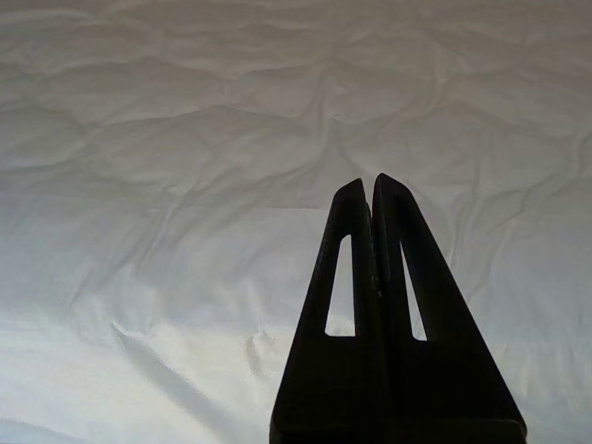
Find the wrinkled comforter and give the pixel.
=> (155, 129)
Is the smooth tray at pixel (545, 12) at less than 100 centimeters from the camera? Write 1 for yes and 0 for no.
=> I don't see the smooth tray anywhere in the frame.
